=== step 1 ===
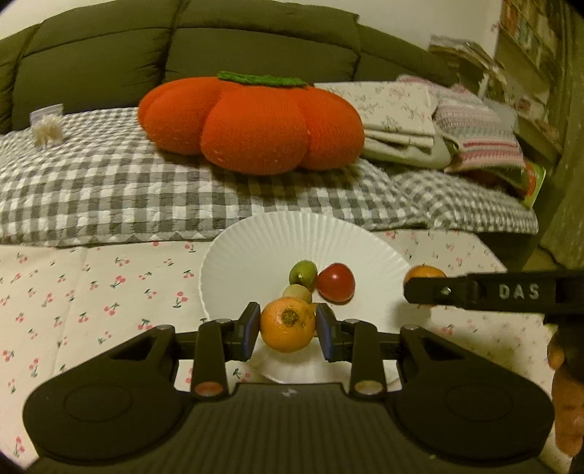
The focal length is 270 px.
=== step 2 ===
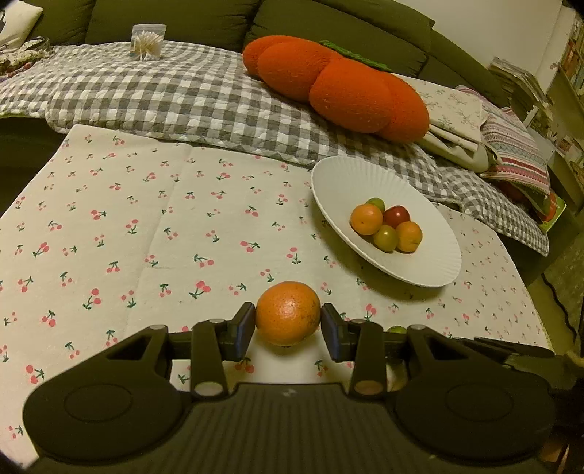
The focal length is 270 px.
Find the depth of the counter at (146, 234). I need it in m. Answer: 0.214
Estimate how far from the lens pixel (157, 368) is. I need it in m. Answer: 0.068
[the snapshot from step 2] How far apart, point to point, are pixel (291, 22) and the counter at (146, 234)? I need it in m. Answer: 0.796
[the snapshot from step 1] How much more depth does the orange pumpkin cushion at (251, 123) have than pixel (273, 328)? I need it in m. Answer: 0.135
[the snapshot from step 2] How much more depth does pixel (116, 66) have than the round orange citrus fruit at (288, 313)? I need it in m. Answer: 0.160
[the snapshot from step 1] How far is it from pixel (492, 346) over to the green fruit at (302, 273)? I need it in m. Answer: 0.245
